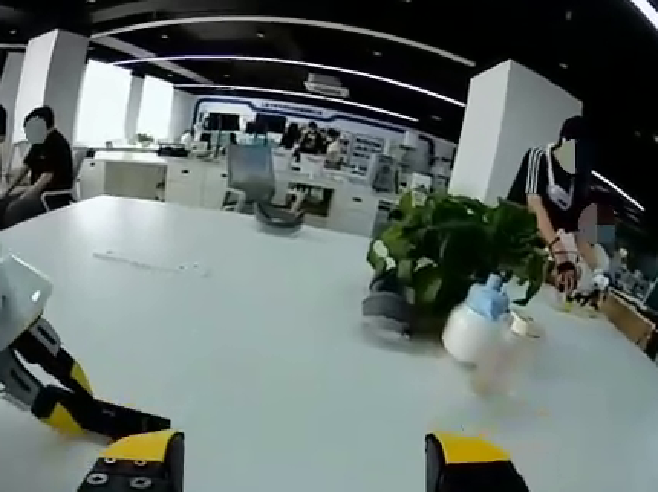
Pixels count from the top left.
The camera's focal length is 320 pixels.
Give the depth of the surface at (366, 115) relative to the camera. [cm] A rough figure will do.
Approximately 557 centimetres.
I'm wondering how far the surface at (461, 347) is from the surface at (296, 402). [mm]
Just about 307 millimetres.
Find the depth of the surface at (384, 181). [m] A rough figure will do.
3.35 metres or so.
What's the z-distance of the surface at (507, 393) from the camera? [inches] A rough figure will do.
Depth: 18 inches.
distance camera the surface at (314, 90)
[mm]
It's 5369 millimetres away.
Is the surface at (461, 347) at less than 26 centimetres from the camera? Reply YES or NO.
NO
